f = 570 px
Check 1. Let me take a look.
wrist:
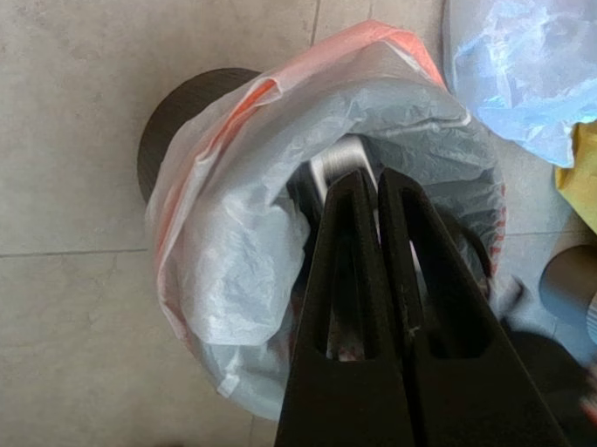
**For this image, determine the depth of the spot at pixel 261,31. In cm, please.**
The distance between the camera and the spot at pixel 261,31 comes out to 58 centimeters.

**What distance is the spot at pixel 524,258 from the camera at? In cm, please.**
The camera depth at the spot at pixel 524,258 is 87 centimeters.

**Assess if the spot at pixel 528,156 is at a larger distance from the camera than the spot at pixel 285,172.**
Yep.

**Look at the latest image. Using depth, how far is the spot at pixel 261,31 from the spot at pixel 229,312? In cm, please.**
The distance of the spot at pixel 261,31 from the spot at pixel 229,312 is about 35 centimeters.

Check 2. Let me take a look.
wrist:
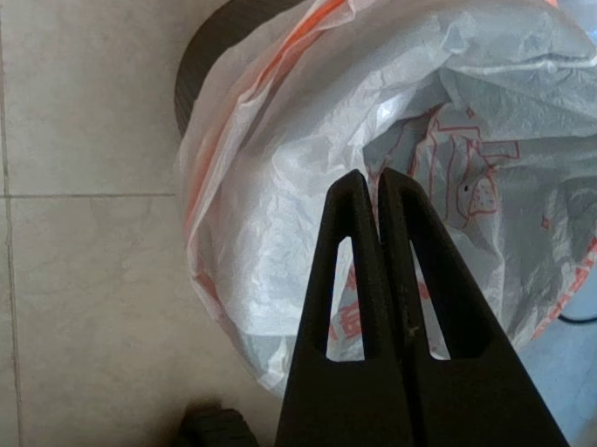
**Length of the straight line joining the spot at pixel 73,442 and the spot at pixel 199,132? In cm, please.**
Taking depth into account, the spot at pixel 73,442 and the spot at pixel 199,132 are 49 centimeters apart.

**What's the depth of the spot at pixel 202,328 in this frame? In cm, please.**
The camera depth at the spot at pixel 202,328 is 62 centimeters.

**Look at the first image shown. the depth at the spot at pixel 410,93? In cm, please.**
The distance between the lens and the spot at pixel 410,93 is 34 centimeters.

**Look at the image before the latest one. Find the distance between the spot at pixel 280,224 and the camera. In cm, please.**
From where the picture was taken, the spot at pixel 280,224 is about 33 centimeters away.

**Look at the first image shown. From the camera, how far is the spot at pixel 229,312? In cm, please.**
The camera is separated from the spot at pixel 229,312 by 33 centimeters.

